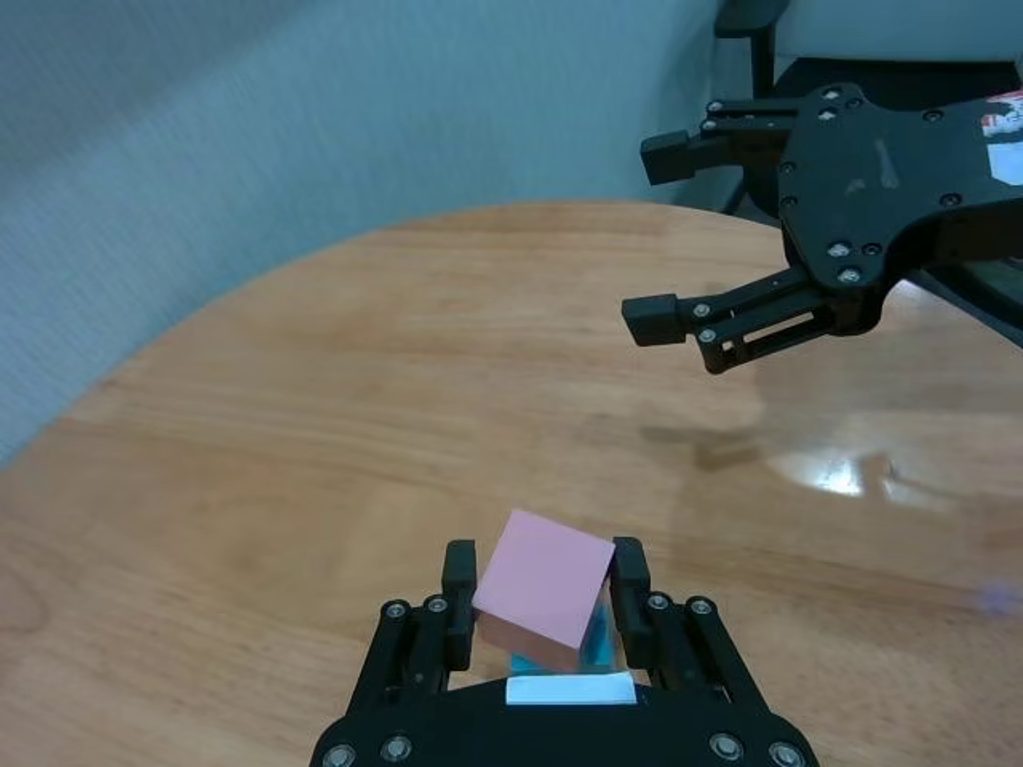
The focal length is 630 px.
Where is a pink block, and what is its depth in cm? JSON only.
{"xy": [537, 592], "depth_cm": 16.2}
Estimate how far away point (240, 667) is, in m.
0.266
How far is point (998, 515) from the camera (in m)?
0.240
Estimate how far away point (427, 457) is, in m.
0.316
